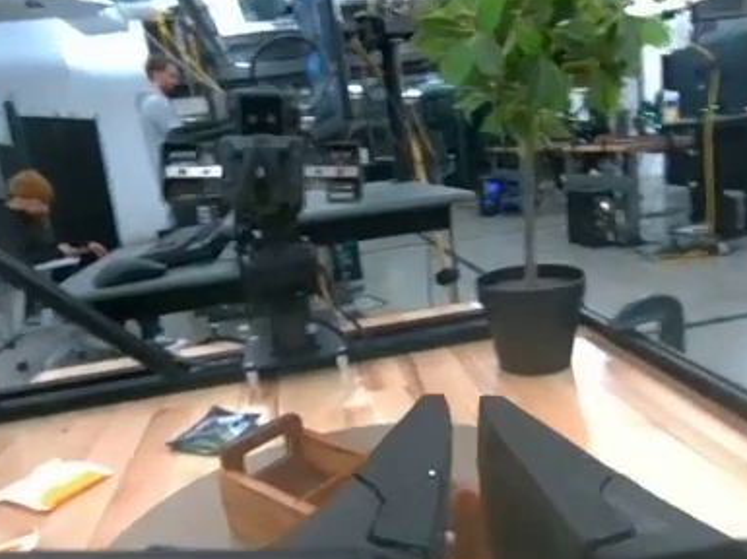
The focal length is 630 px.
1. What's the left/right, up/down, in/out move that gets the jaws onto the wooden tray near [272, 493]? (Unit: centimeters)
Left by 9.8cm, then down by 19.5cm, then forward by 24.3cm.
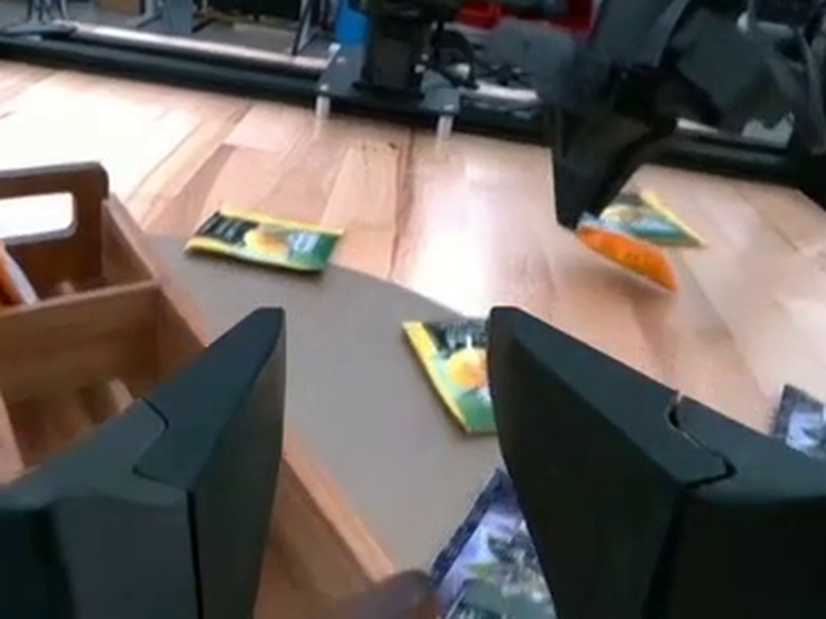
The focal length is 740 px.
2. What's the left/right, up/down, in/out move that gets the jaws onto the wooden tray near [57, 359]? (Unit: centimeters)
Left by 10.5cm, then down by 8.1cm, then forward by 13.1cm.
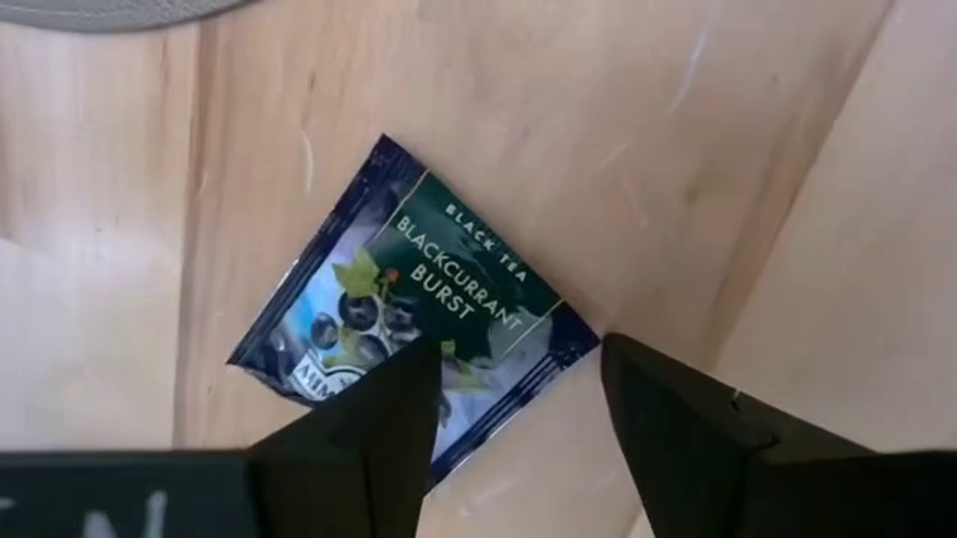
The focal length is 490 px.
3. What's the left/right, up/down, in/out move that gets the jaws onto the navy blackcurrant packet? (Unit: centimeters)
Left by 2.8cm, then up by 1.7cm, then forward by 0.8cm.
